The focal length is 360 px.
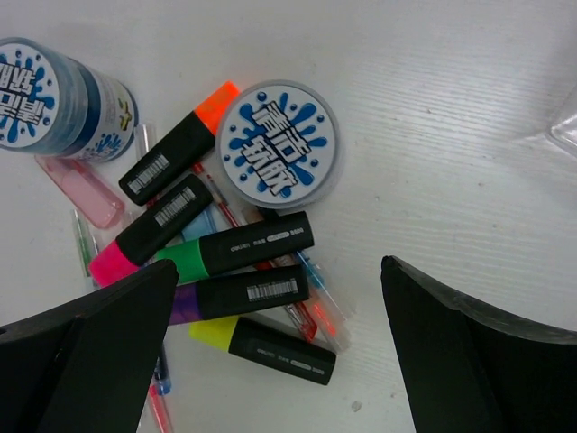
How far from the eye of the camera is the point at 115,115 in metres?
0.24

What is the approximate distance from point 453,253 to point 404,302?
13.3 cm

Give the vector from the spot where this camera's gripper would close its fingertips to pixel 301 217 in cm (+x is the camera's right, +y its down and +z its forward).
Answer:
(1.2, -2.0, 7.8)

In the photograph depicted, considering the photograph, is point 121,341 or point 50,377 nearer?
point 50,377

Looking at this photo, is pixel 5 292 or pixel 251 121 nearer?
pixel 251 121

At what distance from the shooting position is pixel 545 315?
0.23m

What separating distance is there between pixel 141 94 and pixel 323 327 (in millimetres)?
214

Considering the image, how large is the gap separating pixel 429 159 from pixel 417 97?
40 mm

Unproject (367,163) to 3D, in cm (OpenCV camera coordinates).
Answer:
(5.1, -3.7, 23.8)

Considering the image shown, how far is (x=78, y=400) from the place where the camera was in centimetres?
8.1

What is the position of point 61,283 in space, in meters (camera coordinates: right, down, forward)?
(-0.185, 0.052, 0.285)

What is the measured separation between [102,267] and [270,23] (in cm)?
20.5

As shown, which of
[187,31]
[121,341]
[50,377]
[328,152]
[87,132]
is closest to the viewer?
[50,377]

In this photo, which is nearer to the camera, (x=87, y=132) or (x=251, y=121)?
(x=251, y=121)

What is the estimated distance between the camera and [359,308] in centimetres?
24.6

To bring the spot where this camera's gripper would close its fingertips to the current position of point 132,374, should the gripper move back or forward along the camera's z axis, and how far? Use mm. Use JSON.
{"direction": "back", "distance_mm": 41}

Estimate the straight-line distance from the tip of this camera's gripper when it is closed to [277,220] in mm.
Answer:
82

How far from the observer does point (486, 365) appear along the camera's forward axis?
0.227 feet

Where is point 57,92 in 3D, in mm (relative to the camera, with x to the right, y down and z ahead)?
(-129, -70, 196)

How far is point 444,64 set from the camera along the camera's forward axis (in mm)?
225

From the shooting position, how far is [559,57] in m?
0.21

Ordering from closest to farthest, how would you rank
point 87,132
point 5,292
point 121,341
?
point 121,341
point 87,132
point 5,292

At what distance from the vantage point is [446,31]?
224mm

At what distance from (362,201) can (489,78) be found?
11.0 cm

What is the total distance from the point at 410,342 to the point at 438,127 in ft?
0.53

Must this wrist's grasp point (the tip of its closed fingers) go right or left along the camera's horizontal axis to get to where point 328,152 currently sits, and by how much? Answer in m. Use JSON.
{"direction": "right", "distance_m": 0.024}

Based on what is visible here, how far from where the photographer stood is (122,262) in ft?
0.80
